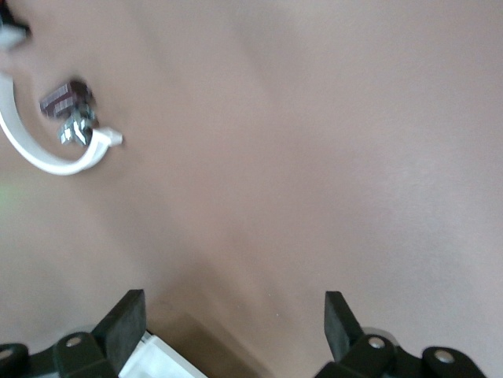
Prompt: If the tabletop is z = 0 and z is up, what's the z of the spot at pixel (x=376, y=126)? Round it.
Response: Its height is 0 cm.

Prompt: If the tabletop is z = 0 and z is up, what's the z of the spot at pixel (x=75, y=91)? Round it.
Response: It's 2 cm up.

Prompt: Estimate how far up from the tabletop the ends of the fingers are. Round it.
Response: I'd estimate 22 cm.

